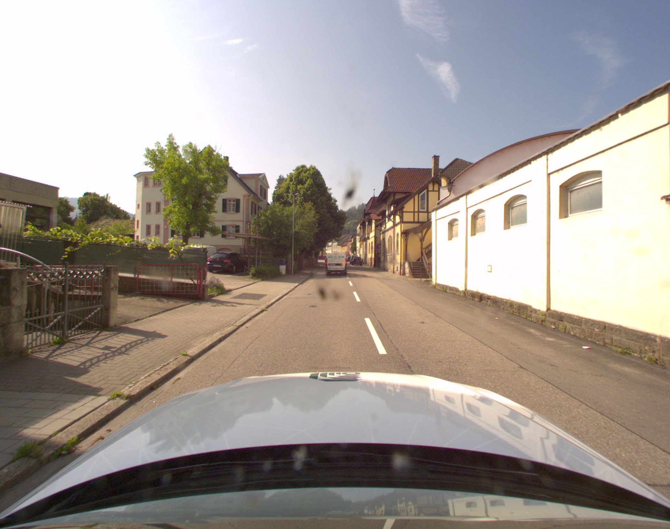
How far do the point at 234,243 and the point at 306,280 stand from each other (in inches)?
796

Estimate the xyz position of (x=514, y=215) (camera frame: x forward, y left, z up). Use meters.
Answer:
(9.06, -5.18, 1.40)

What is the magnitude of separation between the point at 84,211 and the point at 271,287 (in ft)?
235

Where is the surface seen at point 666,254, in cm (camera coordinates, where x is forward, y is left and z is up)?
(461, -484, 15)

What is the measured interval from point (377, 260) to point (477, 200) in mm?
36784

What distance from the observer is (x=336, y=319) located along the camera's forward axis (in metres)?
7.71

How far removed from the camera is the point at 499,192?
9.43 metres

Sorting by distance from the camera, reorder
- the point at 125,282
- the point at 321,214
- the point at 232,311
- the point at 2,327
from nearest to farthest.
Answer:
the point at 2,327 → the point at 232,311 → the point at 125,282 → the point at 321,214

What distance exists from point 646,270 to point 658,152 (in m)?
1.76

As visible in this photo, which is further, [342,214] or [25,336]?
[342,214]

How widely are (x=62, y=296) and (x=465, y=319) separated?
8.86 meters

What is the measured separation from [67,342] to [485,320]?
8.46m

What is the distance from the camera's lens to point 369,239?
186 ft

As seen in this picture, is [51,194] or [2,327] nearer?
[2,327]

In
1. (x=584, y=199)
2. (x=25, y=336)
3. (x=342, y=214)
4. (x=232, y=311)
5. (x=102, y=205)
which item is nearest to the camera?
(x=25, y=336)

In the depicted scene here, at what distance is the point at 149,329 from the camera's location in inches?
234

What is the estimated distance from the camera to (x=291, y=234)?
24.2m

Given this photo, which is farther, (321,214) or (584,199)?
(321,214)

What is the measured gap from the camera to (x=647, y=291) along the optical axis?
4.89 metres

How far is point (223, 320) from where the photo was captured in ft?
23.5

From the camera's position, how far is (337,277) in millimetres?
23912

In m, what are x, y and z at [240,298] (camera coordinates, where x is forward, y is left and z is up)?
(10.53, 3.19, -1.14)

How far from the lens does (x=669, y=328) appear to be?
181 inches
